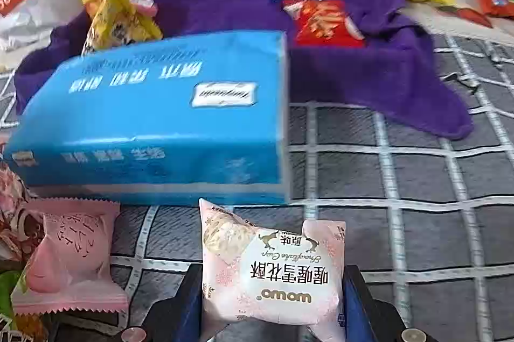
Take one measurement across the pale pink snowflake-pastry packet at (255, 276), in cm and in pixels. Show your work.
Actual span: about 4.5 cm
Endpoints: (203, 269), (341, 288)
Apparent span = sqrt((341 - 203)^2 + (288 - 269)^2) = 139 px
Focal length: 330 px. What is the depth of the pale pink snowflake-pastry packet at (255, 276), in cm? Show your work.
Depth = focal length * actual span / apparent span = 330 * 4.5 / 139 = 10.7 cm
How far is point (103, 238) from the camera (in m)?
0.15
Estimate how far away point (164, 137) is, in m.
0.13
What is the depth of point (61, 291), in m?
0.11
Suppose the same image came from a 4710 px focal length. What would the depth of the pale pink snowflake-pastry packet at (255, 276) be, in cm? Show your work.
Depth = focal length * actual span / apparent span = 4710 * 4.5 / 139 = 152.5 cm
